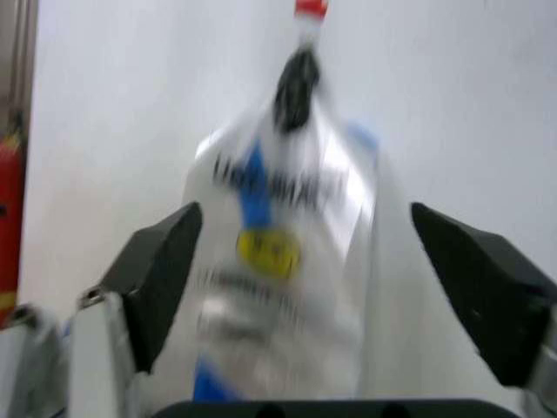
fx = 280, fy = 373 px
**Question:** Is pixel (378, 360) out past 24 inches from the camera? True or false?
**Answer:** False

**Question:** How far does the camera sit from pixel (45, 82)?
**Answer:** ~29.7 inches

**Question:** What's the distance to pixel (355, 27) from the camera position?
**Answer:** ~18.3 inches

